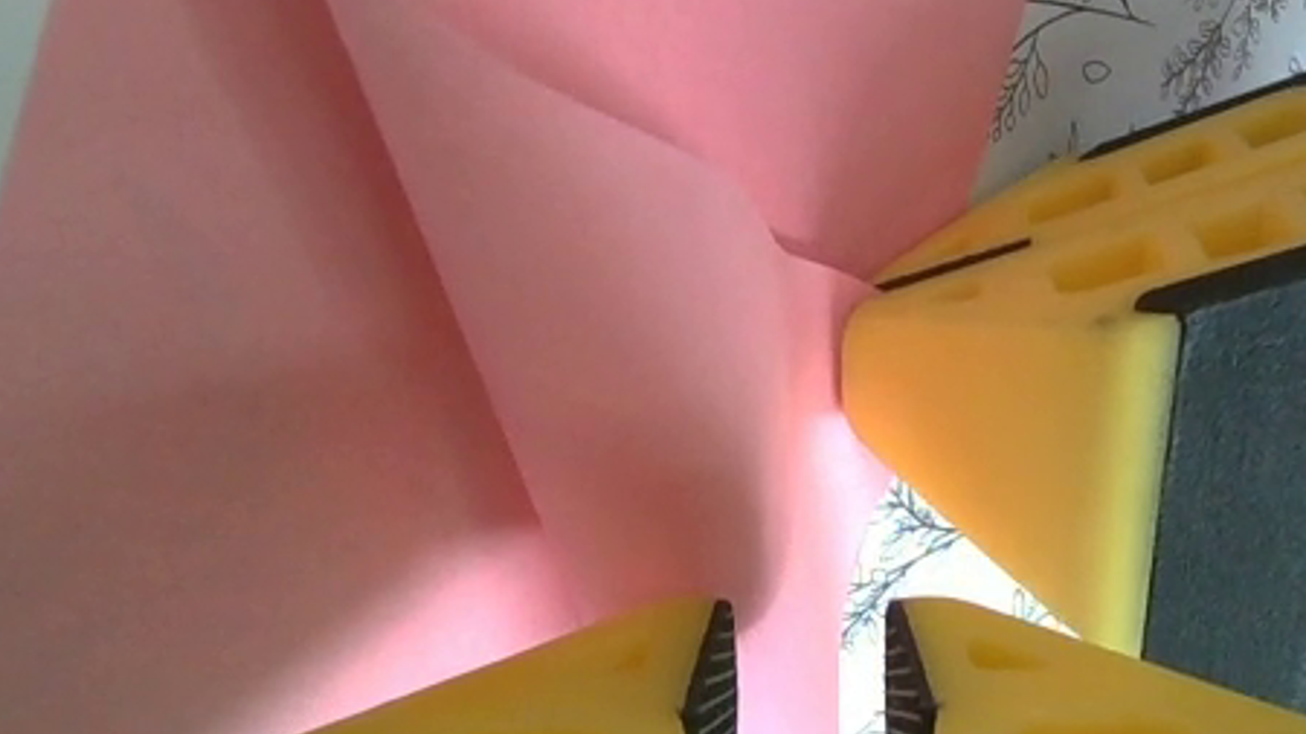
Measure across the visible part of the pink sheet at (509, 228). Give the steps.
Physical size ≈ 7.7 cm
Endpoints: (23, 110), (847, 310)
Size in the image = √((847 − 23)² + (310 − 110)²) = 848 px
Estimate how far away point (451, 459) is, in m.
0.100
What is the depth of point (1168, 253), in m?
0.102
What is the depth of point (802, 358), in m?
0.121
